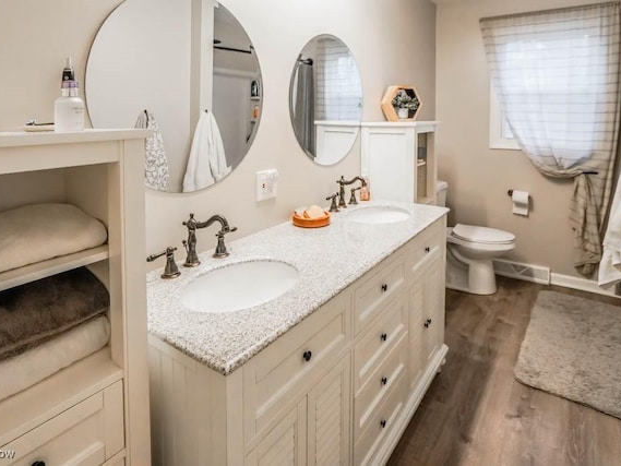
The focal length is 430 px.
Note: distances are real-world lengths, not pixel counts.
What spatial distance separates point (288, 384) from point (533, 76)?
10.6ft

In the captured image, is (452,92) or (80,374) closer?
(80,374)

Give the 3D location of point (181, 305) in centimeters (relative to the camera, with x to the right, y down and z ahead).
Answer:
(-35, 19, 115)

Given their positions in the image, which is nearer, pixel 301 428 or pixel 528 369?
pixel 301 428

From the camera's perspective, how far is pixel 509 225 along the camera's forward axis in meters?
3.64

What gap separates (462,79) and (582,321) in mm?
2094

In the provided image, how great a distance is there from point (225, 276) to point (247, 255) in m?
0.12

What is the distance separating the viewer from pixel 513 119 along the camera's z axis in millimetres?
3400

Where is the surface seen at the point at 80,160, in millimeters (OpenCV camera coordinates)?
(-415, -130, 773)

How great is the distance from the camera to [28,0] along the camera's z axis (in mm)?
994

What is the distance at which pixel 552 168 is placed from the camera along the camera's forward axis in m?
3.32

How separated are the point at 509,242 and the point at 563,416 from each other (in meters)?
1.46

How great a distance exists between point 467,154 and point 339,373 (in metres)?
2.93

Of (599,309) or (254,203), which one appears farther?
(599,309)

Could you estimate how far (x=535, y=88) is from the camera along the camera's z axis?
3296 millimetres

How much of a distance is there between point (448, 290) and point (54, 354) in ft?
10.1

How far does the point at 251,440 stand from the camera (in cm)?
97

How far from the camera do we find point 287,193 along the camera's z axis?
2.01m

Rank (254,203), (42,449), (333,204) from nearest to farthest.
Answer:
(42,449) < (254,203) < (333,204)

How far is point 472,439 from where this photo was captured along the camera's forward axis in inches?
72.7

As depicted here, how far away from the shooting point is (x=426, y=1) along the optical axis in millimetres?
3442

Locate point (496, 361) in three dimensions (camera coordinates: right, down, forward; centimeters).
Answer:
(104, 72, 244)

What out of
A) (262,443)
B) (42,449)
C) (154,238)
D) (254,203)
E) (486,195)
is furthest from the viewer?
(486,195)
